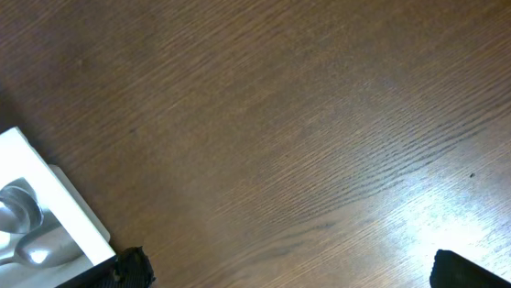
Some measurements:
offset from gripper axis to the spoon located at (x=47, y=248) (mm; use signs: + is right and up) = -204, -103
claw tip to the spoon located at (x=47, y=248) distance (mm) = 258
